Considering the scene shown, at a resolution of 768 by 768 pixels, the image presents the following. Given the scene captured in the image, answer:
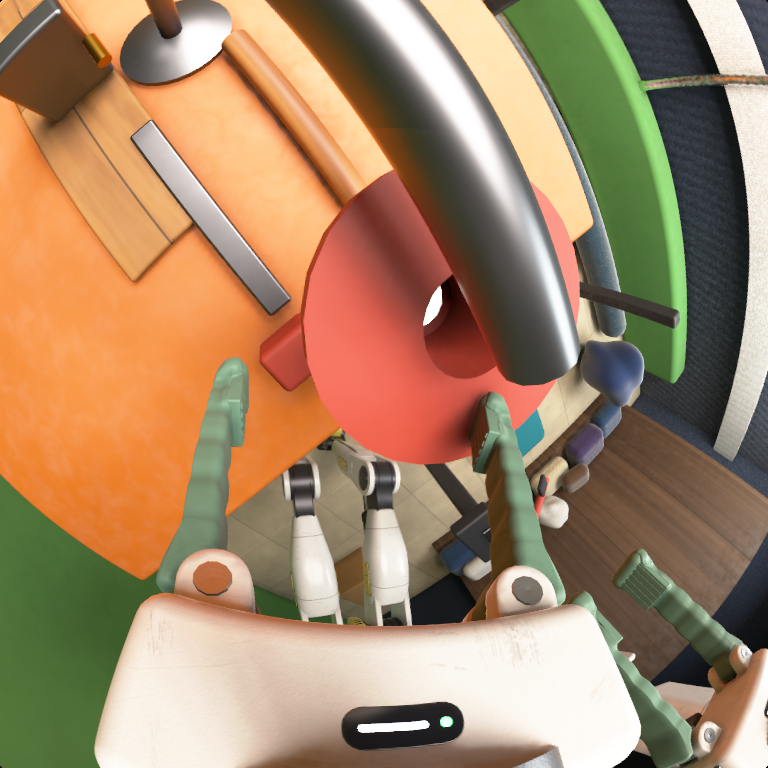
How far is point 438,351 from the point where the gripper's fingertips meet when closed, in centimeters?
6.5

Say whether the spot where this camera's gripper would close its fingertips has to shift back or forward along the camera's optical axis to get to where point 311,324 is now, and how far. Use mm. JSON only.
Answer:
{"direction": "back", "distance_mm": 45}

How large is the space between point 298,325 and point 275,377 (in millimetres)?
62

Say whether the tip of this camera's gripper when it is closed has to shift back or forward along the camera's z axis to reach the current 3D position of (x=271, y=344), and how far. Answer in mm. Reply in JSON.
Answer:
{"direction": "forward", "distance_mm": 159}

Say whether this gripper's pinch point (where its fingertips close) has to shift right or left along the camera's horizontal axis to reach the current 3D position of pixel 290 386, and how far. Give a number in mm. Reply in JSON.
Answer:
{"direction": "left", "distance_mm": 92}

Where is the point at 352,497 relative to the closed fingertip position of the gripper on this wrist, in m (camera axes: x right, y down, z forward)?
(-0.142, 0.542, 1.337)

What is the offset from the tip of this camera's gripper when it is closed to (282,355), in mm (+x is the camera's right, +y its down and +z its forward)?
(-96, -39, 154)

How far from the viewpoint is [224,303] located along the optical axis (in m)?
0.355

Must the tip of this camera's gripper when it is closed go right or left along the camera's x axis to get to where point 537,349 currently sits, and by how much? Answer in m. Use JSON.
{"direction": "right", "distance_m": 0.062}

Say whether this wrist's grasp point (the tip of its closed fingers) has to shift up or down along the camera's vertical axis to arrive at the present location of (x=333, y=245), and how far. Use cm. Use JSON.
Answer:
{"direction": "up", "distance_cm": 6.4}

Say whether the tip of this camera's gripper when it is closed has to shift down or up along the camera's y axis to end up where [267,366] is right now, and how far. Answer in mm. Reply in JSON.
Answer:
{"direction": "up", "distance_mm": 27}

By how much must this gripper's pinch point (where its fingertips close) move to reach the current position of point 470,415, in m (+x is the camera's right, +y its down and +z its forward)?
(0.061, 0.009, 0.006)

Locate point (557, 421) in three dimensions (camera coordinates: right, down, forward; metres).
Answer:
(1.098, 0.237, 1.858)

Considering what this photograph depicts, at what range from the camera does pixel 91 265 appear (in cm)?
26.8

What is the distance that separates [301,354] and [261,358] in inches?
1.70

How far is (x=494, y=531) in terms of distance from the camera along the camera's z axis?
0.109m

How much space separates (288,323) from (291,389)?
7.6 centimetres

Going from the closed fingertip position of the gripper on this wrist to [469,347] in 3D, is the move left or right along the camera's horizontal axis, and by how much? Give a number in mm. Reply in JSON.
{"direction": "right", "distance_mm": 65}

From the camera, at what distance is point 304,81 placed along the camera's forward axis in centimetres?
26.8

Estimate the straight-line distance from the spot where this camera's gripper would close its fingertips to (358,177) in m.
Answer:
0.283
